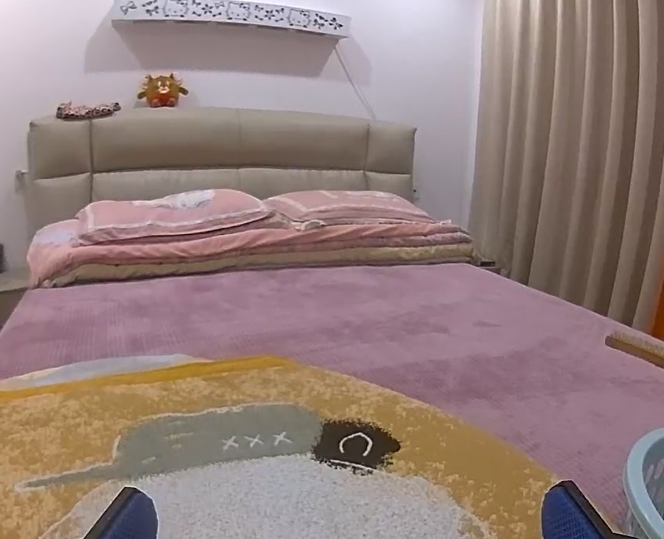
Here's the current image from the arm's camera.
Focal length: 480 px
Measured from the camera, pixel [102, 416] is 30.6 cm away.
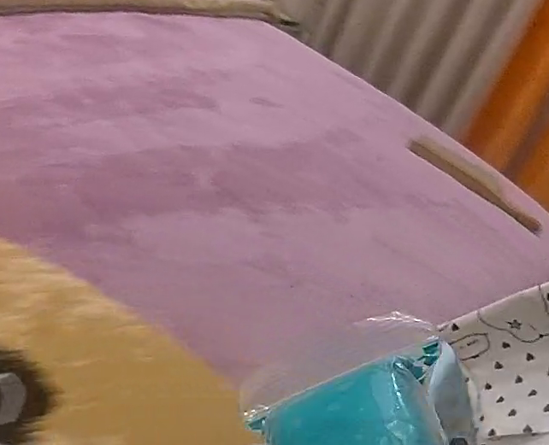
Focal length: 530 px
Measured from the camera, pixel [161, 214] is 66.1 cm away.
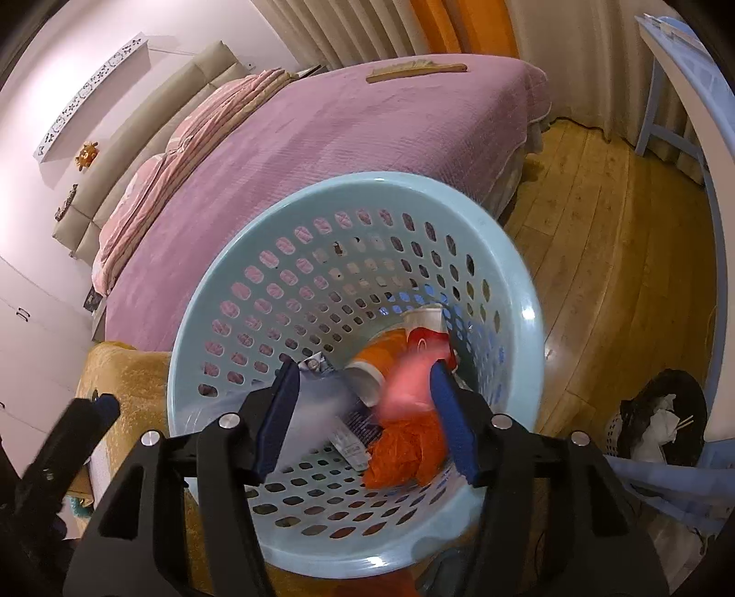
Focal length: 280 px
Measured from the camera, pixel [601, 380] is 57.6 cm away.
